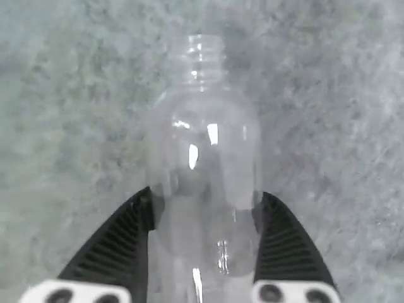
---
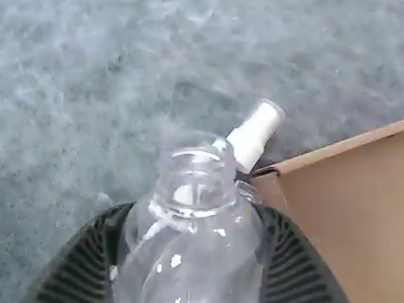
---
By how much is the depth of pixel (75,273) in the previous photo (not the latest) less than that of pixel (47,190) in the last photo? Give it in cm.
13.7
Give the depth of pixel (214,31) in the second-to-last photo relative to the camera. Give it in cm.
12.9
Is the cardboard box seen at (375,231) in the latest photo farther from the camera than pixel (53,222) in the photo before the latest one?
Yes
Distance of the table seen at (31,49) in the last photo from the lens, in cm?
22.7
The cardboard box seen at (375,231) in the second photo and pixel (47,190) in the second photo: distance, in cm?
19.3
